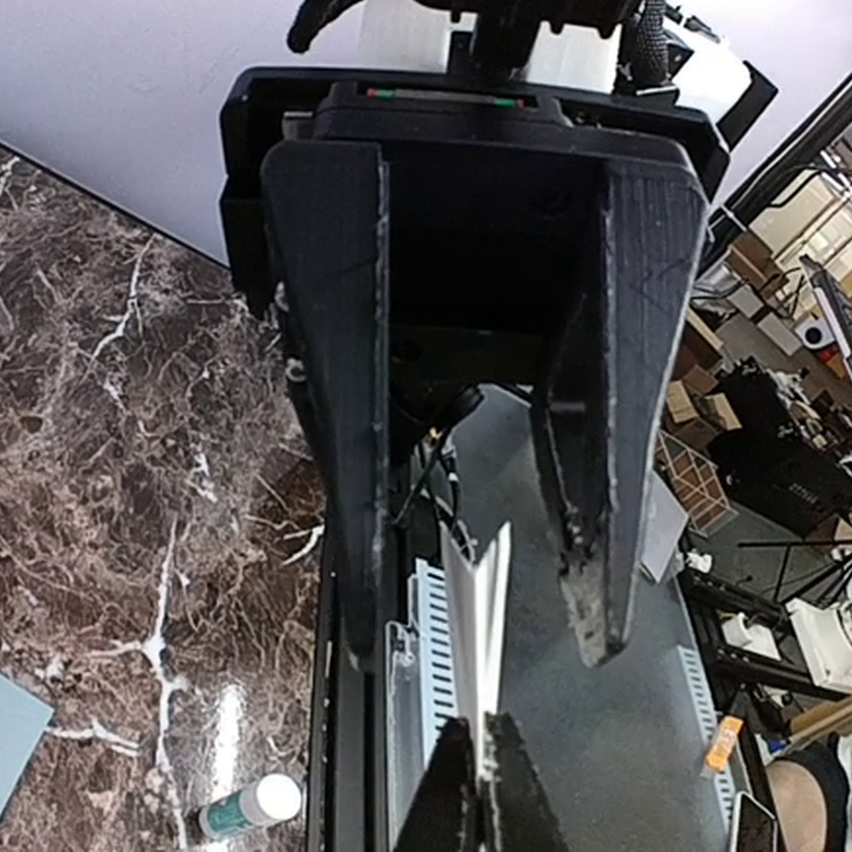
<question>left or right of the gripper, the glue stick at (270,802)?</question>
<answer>left</answer>
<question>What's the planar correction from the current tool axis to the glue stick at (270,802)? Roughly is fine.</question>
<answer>left 9 centimetres, down 19 centimetres</answer>
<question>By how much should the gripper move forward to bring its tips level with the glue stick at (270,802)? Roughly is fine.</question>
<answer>10 centimetres</answer>
